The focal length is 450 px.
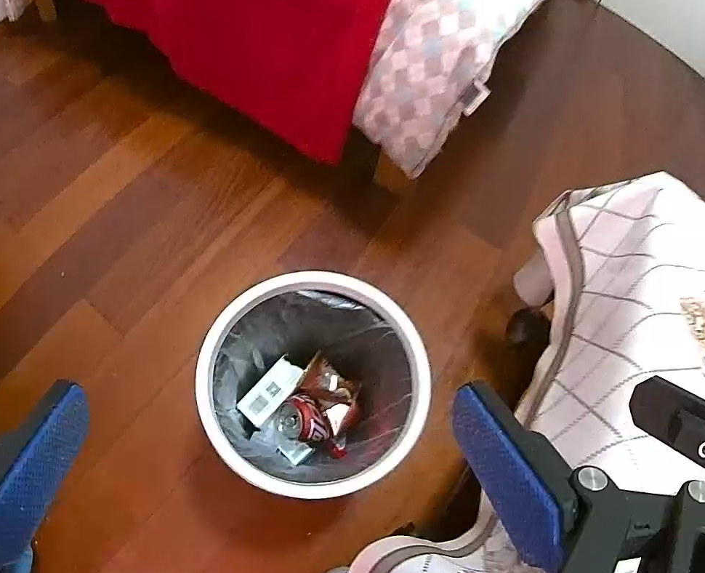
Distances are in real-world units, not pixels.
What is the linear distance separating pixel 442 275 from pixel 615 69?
4.548 feet

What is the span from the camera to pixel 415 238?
0.869 m

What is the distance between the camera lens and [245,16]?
0.654 metres

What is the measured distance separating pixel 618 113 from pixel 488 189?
791mm

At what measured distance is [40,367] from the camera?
616mm

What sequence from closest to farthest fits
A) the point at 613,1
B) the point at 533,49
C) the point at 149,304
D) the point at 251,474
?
the point at 251,474 < the point at 149,304 < the point at 533,49 < the point at 613,1

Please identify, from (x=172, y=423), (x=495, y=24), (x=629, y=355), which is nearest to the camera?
(x=629, y=355)

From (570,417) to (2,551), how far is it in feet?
1.401

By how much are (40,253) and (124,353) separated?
28.9cm

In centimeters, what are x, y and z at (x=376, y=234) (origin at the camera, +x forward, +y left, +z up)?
(85.7, -4.8, 9.9)

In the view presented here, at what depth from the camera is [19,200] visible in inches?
29.35

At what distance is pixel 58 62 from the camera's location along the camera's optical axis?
95.8 centimetres

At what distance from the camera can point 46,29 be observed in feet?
3.375

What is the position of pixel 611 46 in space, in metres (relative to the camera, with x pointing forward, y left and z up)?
(1.550, -1.230, 1.013)

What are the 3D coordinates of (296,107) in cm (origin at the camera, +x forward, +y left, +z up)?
(74.9, 9.2, 32.0)

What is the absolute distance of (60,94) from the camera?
2.960ft

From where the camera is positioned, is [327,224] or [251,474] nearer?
[251,474]

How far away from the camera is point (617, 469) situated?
284 mm

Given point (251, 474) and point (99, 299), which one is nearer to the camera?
point (251, 474)

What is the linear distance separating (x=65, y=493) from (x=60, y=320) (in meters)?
0.308

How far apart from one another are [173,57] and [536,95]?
1033 mm

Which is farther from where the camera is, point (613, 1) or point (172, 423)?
point (613, 1)

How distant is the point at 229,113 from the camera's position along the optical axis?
0.943 metres
